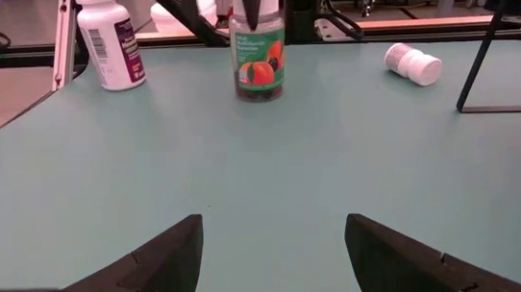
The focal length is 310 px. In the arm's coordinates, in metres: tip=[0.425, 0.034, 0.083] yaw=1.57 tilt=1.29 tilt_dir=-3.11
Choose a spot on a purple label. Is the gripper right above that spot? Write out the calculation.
Purple label: at (123, 28)
Where the gripper would land: below the picture
Offset right in the picture ≈ -0.167 m
Offset up in the picture ≈ 0.356 m
Picture right, in the arm's axes = (cos(yaw), sin(yaw)) = (cos(1.57), sin(1.57)) = (0.001, 1.000)
Picture up, in the arm's axes = (-sin(yaw), cos(yaw)) = (-1.000, 0.001)
Move = offset right * picture right + offset up * picture up = -0.167 * (0.001, 1.000) + 0.356 * (-1.000, 0.001) = (-0.356, -0.167) m
Target = tip + move = (0.425, 0.034) + (-0.356, -0.167) = (0.069, -0.133) m
Distance to move = sqrt((-0.356)^2 + (-0.167)^2) = 0.393 m
Lined up (within 0.02 m)? 0.393 >= 0.02, so no
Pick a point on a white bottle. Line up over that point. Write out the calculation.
White bottle: at (104, 21)
Where the gripper would land: below the picture
Offset right in the picture ≈ -0.184 m
Offset up in the picture ≈ 0.344 m
Picture right, in the arm's axes = (cos(yaw), sin(yaw)) = (cos(1.57), sin(1.57)) = (0.001, 1.000)
Picture up, in the arm's axes = (-sin(yaw), cos(yaw)) = (-1.000, 0.001)
Move = offset right * picture right + offset up * picture up = -0.184 * (0.001, 1.000) + 0.344 * (-1.000, 0.001) = (-0.344, -0.184) m
Target = tip + move = (0.425, 0.034) + (-0.344, -0.184) = (0.081, -0.150) m
Distance to move = sqrt((-0.344)^2 + (-0.184)^2) = 0.390 m
Lined up to begin with (within 0.02 m)? 0.390 >= 0.02, so no
